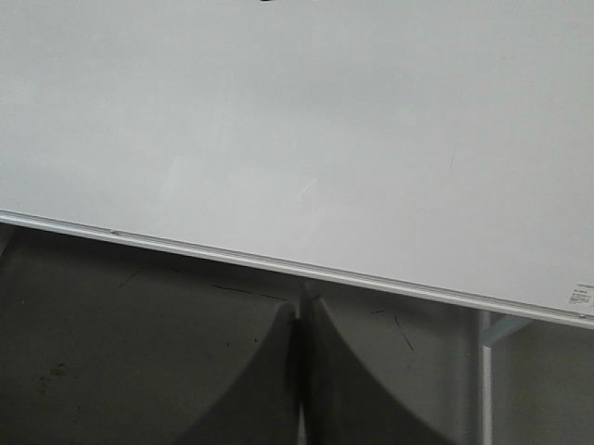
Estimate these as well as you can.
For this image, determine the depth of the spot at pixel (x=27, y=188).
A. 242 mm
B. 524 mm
B.
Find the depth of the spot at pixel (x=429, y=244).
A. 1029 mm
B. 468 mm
B.
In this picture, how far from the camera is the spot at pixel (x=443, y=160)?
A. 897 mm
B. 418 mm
B.
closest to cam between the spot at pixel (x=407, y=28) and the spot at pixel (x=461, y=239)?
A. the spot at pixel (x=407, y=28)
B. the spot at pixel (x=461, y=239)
A.
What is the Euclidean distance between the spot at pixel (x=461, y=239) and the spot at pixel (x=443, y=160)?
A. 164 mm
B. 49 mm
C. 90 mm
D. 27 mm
C.
